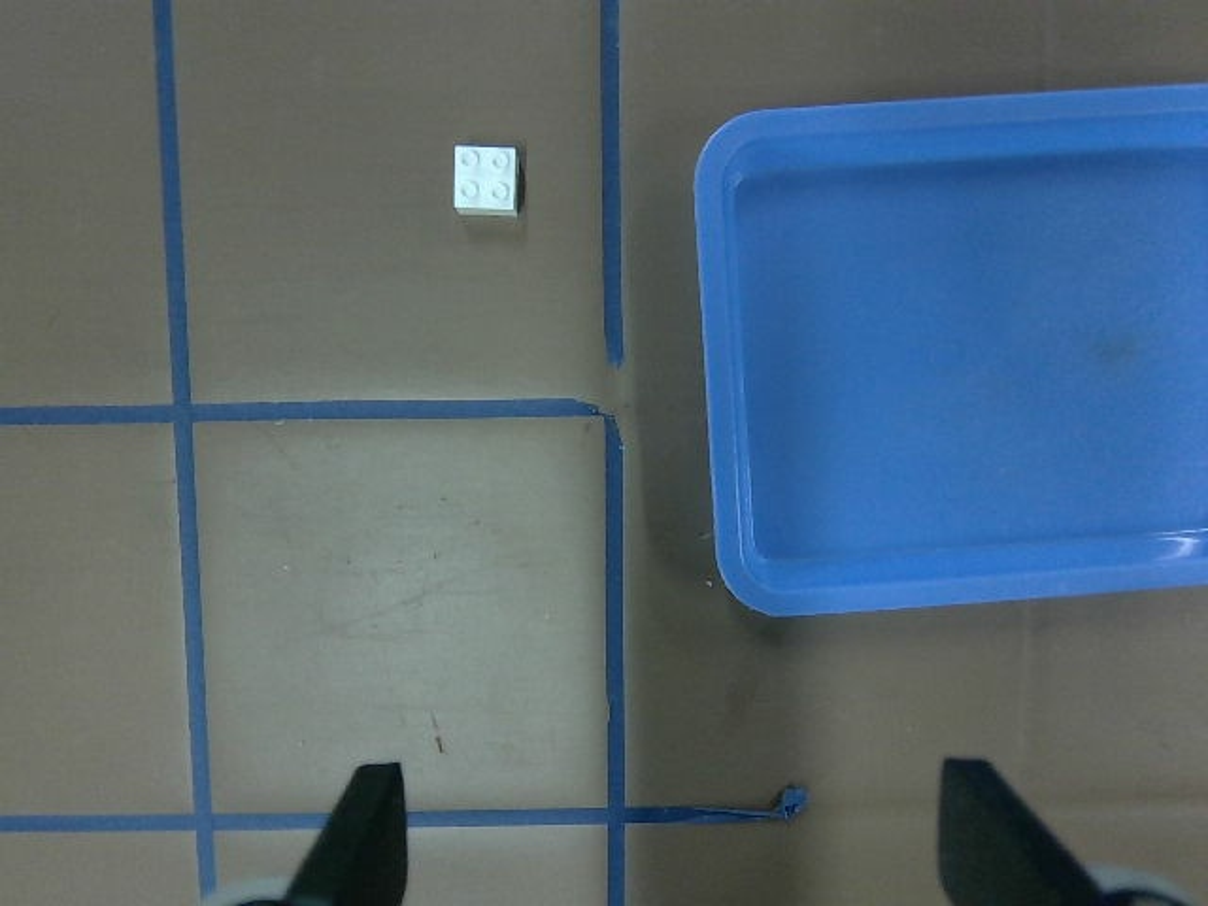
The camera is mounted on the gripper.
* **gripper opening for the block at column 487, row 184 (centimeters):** 3.7
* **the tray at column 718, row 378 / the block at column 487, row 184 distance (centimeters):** 16.3
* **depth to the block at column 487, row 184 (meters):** 0.473
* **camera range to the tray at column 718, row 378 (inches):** 18.1
